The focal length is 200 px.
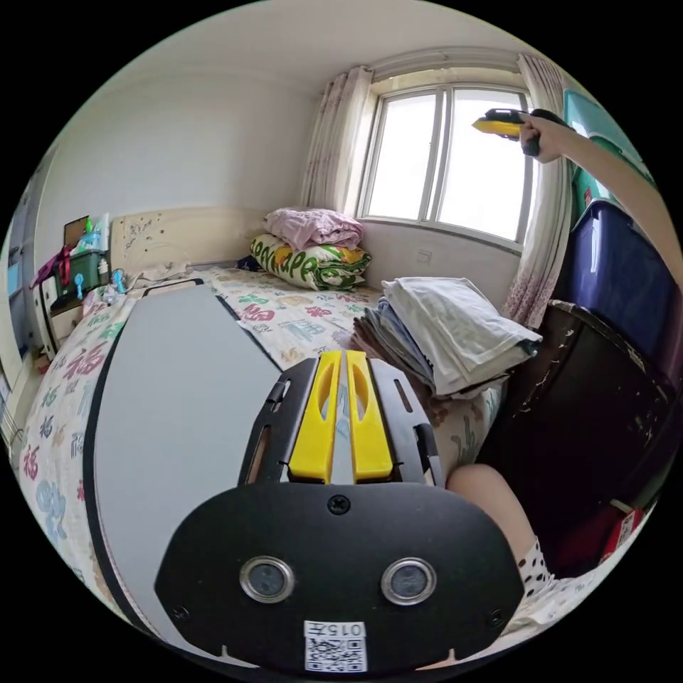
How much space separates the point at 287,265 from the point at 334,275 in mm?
515

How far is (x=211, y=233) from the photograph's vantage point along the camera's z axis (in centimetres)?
235.6

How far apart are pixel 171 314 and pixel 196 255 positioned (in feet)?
6.81

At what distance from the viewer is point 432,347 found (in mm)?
676

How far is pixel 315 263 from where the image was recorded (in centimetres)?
187.8

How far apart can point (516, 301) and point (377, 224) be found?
1738 mm

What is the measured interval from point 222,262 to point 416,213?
2.88m

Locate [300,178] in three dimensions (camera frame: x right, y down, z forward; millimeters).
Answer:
(-756, -2989, 2714)

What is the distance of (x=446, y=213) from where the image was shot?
1833 millimetres

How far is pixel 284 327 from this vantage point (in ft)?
3.73

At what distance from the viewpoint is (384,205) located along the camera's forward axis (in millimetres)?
2401

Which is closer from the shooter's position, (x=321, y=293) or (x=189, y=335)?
(x=189, y=335)

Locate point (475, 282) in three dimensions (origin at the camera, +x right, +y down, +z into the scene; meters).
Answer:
(1.249, -0.638, 1.598)

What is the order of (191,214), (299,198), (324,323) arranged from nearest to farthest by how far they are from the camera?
(324,323), (191,214), (299,198)

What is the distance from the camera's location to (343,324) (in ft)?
4.36

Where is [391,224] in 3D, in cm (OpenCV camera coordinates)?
(55.4, -144.2, 201.8)

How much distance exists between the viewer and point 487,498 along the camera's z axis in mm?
362

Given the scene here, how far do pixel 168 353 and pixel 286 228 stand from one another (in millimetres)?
1895

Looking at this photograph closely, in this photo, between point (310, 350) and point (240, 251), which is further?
point (240, 251)

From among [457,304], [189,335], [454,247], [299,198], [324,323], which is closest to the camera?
[457,304]

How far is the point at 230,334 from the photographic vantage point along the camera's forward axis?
0.94 meters

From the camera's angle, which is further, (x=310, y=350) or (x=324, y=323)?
(x=324, y=323)

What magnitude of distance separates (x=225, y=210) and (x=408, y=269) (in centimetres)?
286.8
